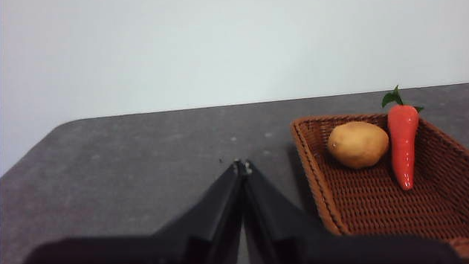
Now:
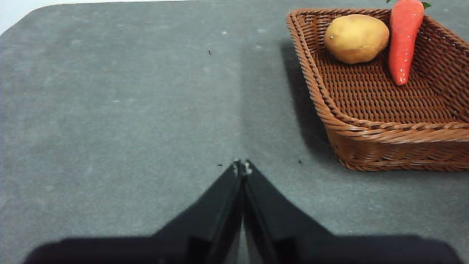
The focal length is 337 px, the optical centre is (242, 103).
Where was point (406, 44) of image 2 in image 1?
[406, 149]
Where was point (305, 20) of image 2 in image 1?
[308, 127]
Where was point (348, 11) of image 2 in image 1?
[348, 117]
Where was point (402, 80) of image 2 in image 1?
[407, 185]
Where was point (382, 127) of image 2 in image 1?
hidden
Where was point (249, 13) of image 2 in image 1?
[256, 118]
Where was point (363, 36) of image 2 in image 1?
[364, 143]
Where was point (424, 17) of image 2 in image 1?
[420, 120]
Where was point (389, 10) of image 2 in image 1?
[386, 115]
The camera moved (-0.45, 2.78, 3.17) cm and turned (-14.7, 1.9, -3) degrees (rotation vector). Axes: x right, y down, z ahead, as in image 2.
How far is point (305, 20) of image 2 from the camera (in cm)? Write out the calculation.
Same point in image 1: (308, 127)
Lens distortion: small
With the camera's turn undone = (308, 127) rotated by (14.7, -1.9, 3) degrees = (298, 43)
Shift in y = 43 - 20 = 23 px
Pixels from centre = 43 - 103 = -60 px
Depth = (focal length · move down - pixels from centre · move ahead) / shift = (337 · 2.78 - (-60) · 3.17) / 23 = (936.86 - (-190.2)) / 23 = 1127.06 / 23 = 49.0 cm
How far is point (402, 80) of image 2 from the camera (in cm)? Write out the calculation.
Same point in image 1: (407, 185)
Lens distortion: small
With the camera's turn undone = (407, 185) rotated by (14.7, -1.9, 3) degrees = (386, 104)
Shift in y = 104 - 80 = 24 px
Pixels from centre = 104 - 103 = 1 px
Depth = (focal length · move down - pixels from centre · move ahead) / shift = (337 · 2.78 - 1 · 3.17) / 24 = (936.86 - 3.17) / 24 = 933.69 / 24 = 38.9 cm
